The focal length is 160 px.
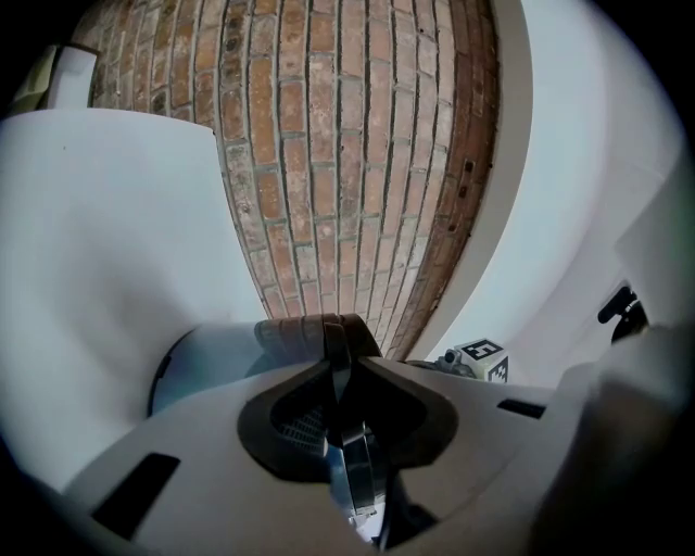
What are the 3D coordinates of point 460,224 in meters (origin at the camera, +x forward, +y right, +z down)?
(0.450, 0.379, -0.168)

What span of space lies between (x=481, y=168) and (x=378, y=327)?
2.243 feet

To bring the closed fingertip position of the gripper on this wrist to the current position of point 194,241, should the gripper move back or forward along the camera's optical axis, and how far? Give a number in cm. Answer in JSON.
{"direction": "forward", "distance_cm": 8.7}

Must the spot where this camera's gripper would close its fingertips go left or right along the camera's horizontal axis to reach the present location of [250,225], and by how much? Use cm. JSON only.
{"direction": "left", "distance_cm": 21.7}

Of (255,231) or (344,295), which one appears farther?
(344,295)

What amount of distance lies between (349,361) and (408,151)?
16.73 inches

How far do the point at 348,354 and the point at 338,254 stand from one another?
346 millimetres

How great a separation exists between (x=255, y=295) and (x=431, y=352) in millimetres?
735

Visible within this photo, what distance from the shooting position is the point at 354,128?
26.4 centimetres

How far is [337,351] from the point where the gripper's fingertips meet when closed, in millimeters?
15

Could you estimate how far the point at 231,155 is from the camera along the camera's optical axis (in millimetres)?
241

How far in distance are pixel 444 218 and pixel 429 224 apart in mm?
57

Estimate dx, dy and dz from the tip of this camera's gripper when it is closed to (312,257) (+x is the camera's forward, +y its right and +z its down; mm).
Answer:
(309, -89, -101)

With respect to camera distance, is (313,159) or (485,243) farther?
(485,243)

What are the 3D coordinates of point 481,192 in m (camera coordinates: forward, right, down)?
(0.391, 0.433, -0.262)

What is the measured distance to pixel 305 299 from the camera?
49.8 cm

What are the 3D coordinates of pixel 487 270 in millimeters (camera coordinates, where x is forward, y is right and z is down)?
(393, 423, -16)

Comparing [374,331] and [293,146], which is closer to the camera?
[293,146]

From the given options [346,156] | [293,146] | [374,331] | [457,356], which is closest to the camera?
[457,356]

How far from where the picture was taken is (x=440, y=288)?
2.002 ft

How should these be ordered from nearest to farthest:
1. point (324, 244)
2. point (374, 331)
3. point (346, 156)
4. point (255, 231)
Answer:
point (346, 156)
point (255, 231)
point (324, 244)
point (374, 331)

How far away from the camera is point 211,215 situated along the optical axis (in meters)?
0.24

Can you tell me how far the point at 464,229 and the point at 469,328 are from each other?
43.8 centimetres

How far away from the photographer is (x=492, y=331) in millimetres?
759

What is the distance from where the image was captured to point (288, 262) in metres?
0.41

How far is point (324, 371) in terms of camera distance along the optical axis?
0.09 m

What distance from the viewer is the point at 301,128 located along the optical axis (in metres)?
0.25
